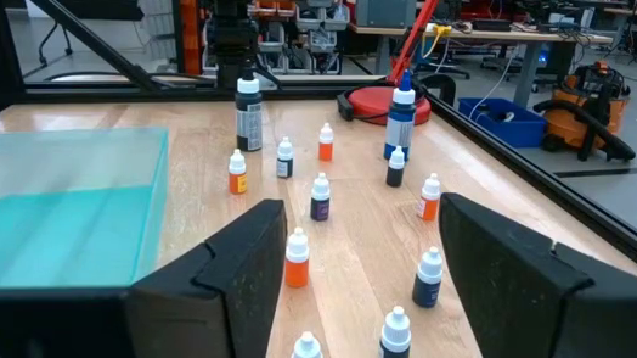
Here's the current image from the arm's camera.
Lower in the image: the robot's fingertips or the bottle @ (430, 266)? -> the bottle @ (430, 266)
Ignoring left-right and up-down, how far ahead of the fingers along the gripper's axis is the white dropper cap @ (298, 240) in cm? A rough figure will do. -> 16 cm
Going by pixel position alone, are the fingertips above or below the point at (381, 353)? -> above
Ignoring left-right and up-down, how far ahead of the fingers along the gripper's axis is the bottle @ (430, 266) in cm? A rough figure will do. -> 14 cm
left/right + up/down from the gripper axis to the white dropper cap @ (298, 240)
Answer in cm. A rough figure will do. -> 3 cm left, then 12 cm down
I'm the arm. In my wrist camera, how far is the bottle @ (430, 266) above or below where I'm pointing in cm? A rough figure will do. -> 13 cm down
